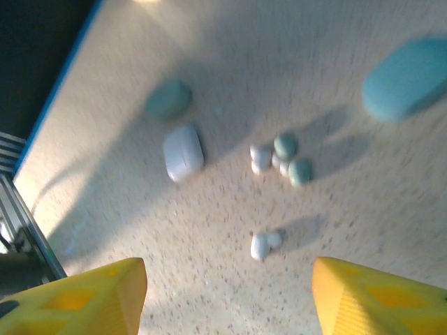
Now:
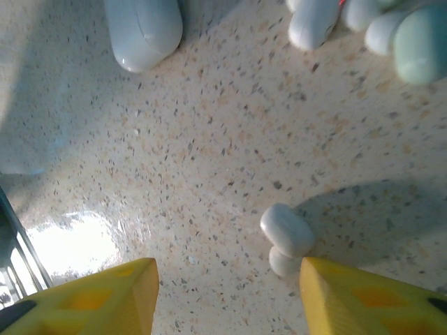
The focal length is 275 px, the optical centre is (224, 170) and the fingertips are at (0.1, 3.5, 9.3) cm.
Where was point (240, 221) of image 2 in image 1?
[234, 255]
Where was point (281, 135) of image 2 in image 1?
[251, 210]
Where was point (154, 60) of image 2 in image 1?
[188, 175]
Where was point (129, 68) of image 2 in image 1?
[175, 179]
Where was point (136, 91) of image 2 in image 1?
[176, 191]
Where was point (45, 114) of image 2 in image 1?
[108, 206]
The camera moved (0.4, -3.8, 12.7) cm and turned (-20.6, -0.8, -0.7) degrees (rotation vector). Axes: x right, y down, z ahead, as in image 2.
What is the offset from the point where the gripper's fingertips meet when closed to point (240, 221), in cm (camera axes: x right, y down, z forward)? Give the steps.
Match in image 1: (234, 255)
Lens distortion: small
Without the rotation = (234, 255) rotated by (20.6, 0.8, 0.7) degrees = (237, 154)
Disparity in y = 154 − 221 = -67 px
Pixels from centre = 154 − 170 = -16 px
Depth = (focal length × move down − pixels from centre × move ahead) / disparity = (275 × (-3.8) − (-16) × 12.7) / (-67) = (-1045 − (-203.2)) / (-67) = -841.8 / (-67) = 12.6 cm
Right of the camera = (x − centre x) × depth / focal length = (240 − 224) × 12.6 / 275 = 0.7 cm
Down from the camera = (y − centre y) × depth / focal length = (221 − 170) × 12.6 / 275 = 2.3 cm
Offset = (right, down, depth) − fingertips = (0.7, 2.3, 12.6) − (0.1, 3.5, 9.3) = (0.6, -1.2, 3.3) cm
Between the fingers? no
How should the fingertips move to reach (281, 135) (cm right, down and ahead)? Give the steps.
Match in image 1: (251, 210)
Lens distortion: small
Without the rotation = (251, 210) rotated by (20.6, 0.8, 0.7) degrees = (255, 110)
Disparity in x = 255 − 281 = -26 px
Pixels from centre = 255 − 224 = 31 px
Depth = (focal length × move right − pixels from centre × move ahead) / disparity = (275 × 0.4 − 31 × 12.7) / (-26) = (110 − 393.7) / (-26) = -283.7 / (-26) = 10.9 cm
Right of the camera = (x − centre x) × depth / focal length = (281 − 224) × 10.9 / 275 = 2.3 cm
Down from the camera = (y − centre y) × depth / focal length = (135 − 170) × 10.9 / 275 = -1.4 cm
Offset = (right, down, depth) − fingertips = (2.3, -1.4, 10.9) − (0.1, 3.5, 9.3) = (2.2, -4.9, 1.6) cm
Between the fingers? no
